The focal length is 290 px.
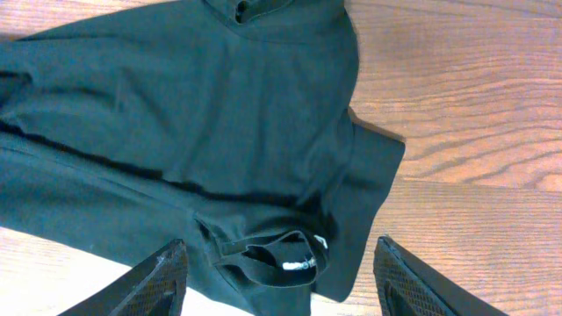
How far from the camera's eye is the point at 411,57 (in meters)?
0.325

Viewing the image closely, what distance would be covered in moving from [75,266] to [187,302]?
151 millimetres

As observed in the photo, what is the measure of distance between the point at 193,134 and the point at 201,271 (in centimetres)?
16.0

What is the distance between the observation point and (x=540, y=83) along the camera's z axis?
0.316 metres

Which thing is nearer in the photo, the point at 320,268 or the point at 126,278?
the point at 126,278

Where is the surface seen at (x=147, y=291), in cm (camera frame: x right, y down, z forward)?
(-3.3, 3.4, 7.1)

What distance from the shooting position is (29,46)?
1.169 ft

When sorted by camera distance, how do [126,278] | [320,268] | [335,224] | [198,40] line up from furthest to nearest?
[198,40] > [335,224] > [320,268] > [126,278]

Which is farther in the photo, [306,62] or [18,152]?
[18,152]

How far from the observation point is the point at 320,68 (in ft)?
1.087

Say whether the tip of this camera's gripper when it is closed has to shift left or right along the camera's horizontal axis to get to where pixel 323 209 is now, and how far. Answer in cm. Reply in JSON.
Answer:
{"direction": "right", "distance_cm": 5.1}

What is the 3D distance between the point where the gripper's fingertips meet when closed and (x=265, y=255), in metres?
0.225

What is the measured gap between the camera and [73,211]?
0.346 meters

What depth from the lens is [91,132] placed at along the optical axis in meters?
0.352

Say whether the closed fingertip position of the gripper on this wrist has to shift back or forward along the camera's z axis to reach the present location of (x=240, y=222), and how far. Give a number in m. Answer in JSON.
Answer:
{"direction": "forward", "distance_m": 0.214}

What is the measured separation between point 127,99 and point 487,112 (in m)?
0.424

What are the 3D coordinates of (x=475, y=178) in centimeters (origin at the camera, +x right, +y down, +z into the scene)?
(22.4, 2.5, 32.1)

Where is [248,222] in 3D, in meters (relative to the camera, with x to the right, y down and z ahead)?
(-0.032, 0.071, 0.306)

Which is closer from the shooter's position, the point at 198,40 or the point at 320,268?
the point at 320,268

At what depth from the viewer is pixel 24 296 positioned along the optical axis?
360 mm

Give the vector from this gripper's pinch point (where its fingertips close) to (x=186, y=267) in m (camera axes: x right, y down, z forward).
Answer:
(-0.032, 0.004, 0.004)

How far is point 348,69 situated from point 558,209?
11.11 inches

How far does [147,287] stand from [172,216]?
11.12 inches

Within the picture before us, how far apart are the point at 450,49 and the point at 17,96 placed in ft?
1.737

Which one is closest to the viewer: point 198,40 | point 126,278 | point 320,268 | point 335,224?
point 126,278

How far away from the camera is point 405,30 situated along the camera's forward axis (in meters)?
0.325

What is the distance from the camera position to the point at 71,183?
35.0 cm
